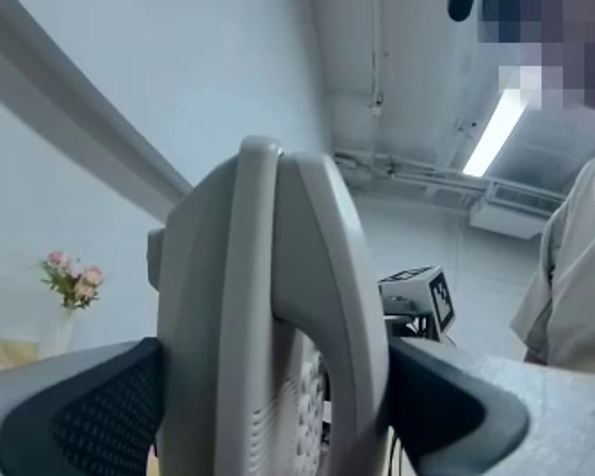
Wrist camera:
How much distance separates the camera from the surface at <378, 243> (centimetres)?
338.7 cm.
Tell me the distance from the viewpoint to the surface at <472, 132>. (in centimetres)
224.1 cm.
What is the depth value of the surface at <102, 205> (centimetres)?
79.8 cm.
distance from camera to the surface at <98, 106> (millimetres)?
607 mm.
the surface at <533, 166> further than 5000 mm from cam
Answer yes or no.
No.
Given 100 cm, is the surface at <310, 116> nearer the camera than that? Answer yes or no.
No.
